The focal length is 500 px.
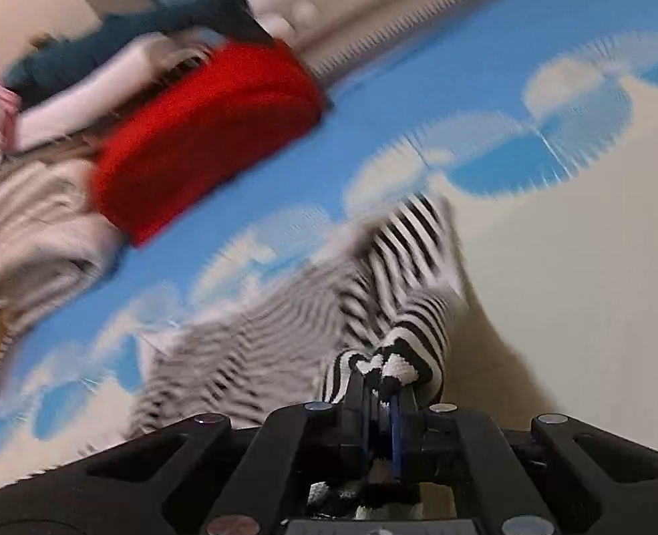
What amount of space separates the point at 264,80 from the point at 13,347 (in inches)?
43.18

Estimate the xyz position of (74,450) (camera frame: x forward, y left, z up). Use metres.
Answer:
(0.678, 0.408, -0.284)

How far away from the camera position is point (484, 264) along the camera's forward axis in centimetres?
47.3

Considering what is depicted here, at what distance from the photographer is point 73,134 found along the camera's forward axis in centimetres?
114.5

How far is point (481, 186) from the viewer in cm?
57.8

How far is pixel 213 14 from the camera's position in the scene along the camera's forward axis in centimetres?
110.2

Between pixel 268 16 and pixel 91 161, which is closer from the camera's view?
pixel 91 161

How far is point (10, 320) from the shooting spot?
4.317 feet

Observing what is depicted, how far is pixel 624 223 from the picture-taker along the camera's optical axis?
401 mm

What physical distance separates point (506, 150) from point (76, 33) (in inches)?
58.27

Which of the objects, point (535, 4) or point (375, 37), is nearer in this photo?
point (535, 4)

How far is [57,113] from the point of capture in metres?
1.135

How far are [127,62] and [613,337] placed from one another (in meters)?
1.154

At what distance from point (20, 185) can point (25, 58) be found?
0.388 metres

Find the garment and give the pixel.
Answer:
(387, 313)

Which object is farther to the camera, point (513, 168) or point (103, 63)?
point (103, 63)

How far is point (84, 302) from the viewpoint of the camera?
1176 millimetres

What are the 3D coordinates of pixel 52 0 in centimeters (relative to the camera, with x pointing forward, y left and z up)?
(131.2, 95.3, 87.8)
